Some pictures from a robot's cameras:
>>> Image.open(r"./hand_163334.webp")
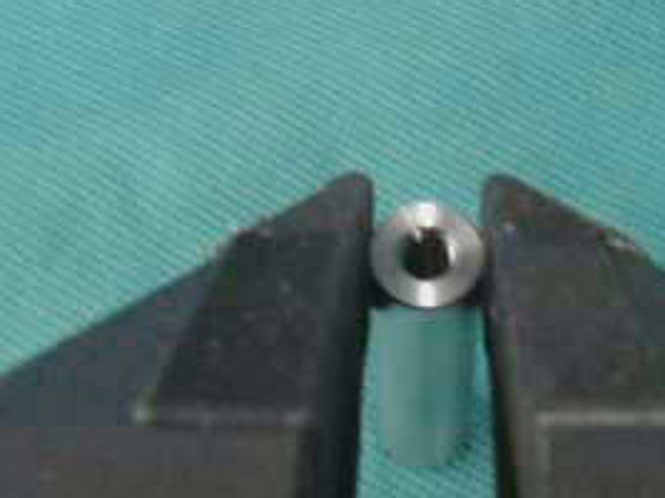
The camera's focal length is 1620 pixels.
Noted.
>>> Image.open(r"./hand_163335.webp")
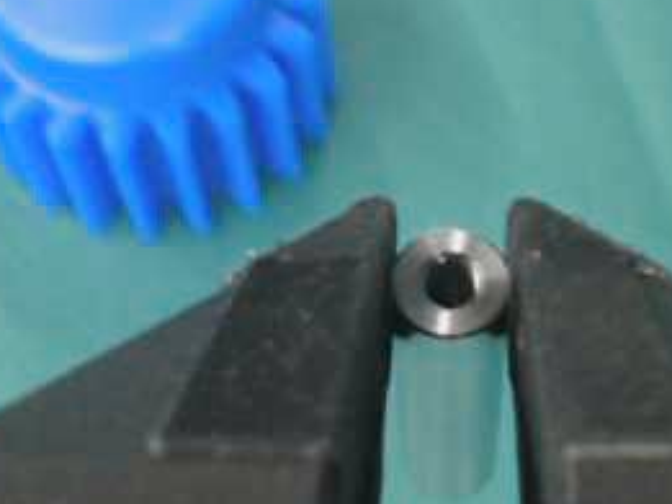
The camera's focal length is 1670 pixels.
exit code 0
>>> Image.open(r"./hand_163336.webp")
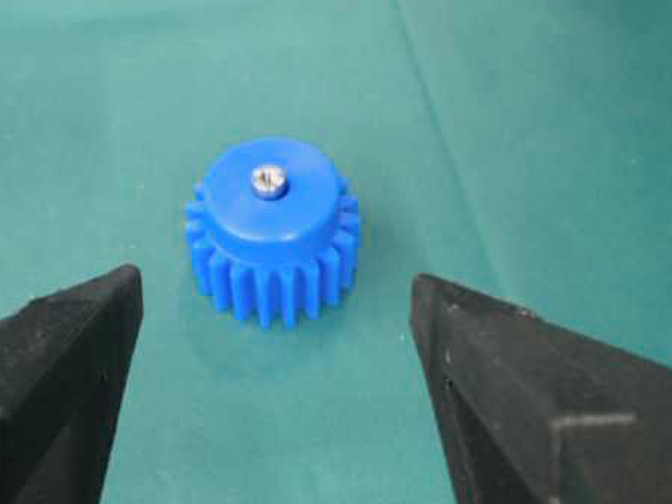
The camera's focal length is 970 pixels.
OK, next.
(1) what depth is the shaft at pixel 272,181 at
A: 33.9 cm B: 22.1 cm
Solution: A
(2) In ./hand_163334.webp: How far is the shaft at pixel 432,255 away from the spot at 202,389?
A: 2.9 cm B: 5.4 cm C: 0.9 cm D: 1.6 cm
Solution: B
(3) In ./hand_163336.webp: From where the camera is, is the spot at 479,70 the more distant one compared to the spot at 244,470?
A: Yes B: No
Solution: A
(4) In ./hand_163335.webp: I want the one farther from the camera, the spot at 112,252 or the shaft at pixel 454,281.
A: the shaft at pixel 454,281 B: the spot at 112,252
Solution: B
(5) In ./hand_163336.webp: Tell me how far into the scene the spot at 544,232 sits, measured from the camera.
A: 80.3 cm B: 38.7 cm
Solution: B
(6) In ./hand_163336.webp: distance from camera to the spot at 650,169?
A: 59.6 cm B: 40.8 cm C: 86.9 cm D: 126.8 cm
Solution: B
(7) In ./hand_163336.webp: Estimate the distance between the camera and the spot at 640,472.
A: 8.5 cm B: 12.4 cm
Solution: A
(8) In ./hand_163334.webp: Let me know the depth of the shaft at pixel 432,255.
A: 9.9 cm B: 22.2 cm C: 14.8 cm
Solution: C
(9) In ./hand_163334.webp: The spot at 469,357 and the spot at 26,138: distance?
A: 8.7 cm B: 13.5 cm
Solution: A
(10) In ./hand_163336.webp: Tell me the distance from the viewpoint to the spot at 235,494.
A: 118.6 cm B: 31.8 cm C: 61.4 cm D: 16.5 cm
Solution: B
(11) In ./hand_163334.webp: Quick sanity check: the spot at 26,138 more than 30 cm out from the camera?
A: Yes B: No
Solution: B
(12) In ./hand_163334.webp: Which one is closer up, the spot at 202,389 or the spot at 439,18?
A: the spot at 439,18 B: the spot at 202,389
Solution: B
